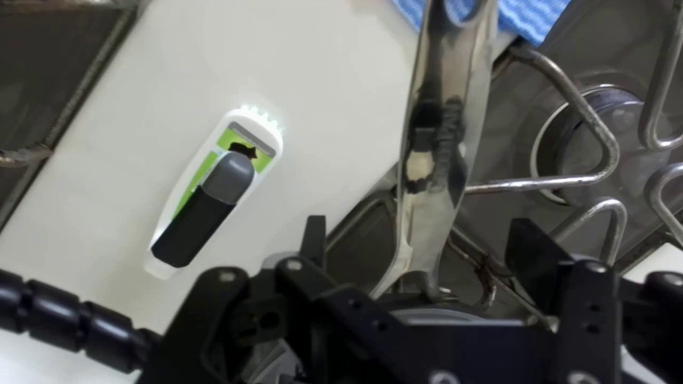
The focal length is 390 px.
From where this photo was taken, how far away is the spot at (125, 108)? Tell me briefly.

The spot at (125, 108) is at a depth of 0.23 metres.

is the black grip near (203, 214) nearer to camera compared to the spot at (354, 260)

Yes.

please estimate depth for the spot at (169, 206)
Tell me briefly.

The z-distance from the camera to the spot at (169, 206) is 0.23 metres.

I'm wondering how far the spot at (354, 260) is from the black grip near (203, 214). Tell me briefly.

Straight-line distance, the black grip near (203, 214) to the spot at (354, 260): 0.13 metres.

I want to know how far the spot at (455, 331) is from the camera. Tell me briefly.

The spot at (455, 331) lies at roughly 0.09 metres from the camera.

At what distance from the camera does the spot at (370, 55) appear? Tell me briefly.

In camera coordinates, the spot at (370, 55) has a depth of 0.23 metres.

